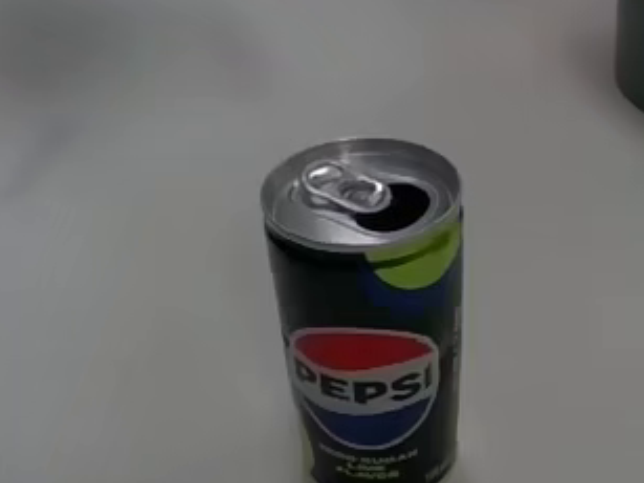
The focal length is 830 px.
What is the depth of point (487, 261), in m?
0.354
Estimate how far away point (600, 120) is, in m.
0.448
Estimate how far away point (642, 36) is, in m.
0.434
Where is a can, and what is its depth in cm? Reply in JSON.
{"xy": [363, 320], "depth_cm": 20.7}
